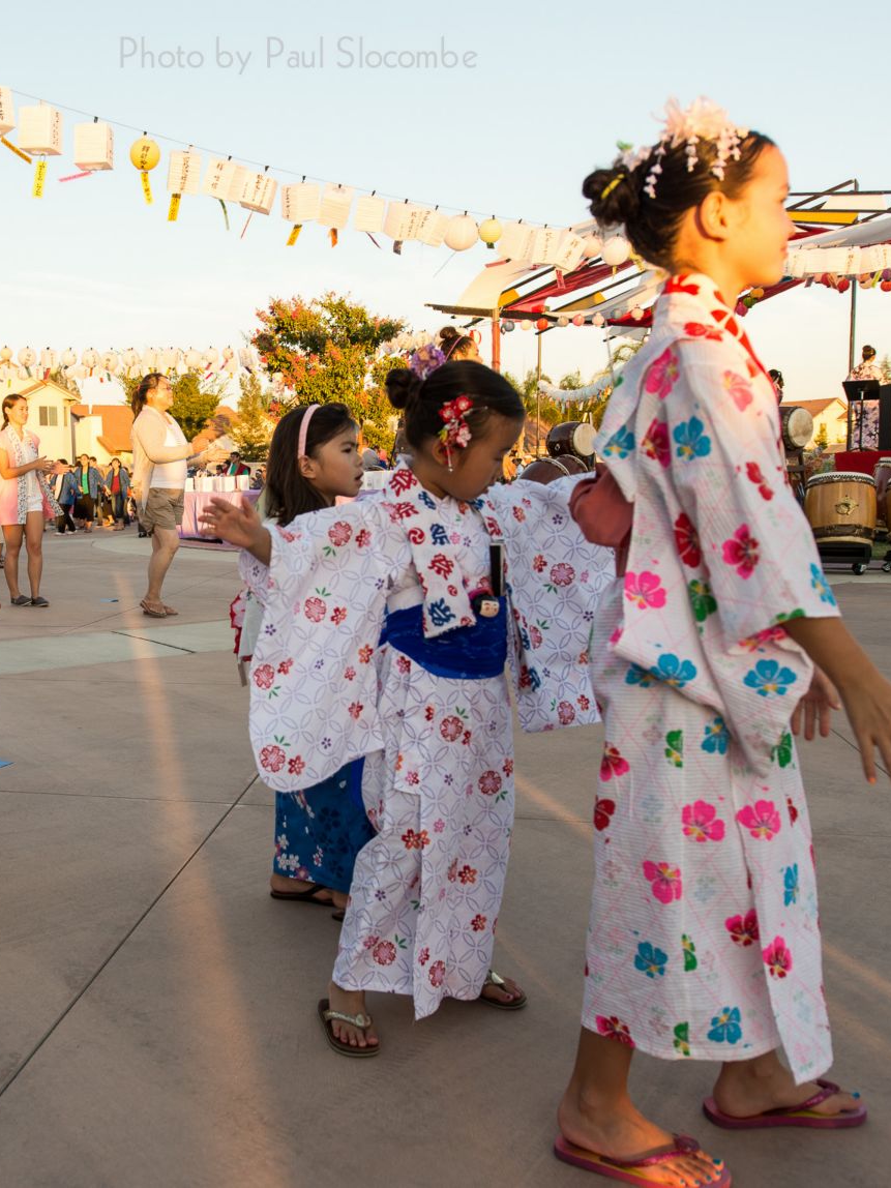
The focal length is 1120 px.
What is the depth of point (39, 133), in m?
7.40
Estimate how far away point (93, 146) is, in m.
7.86
